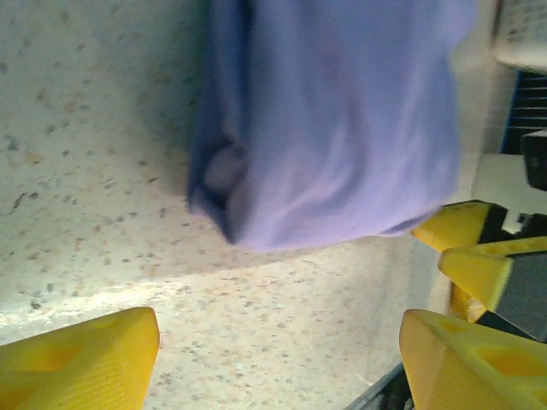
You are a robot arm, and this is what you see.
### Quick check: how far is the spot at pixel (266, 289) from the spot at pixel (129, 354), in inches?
Around 4.6 inches.

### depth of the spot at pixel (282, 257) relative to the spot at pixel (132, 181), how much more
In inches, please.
Around 2.9 inches.

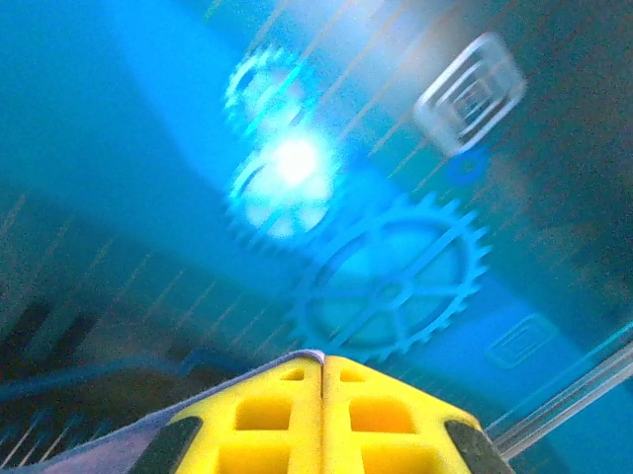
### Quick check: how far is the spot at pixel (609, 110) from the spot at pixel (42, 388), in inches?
Around 28.2 inches.

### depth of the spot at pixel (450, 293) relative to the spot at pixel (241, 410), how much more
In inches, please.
Around 18.7 inches.

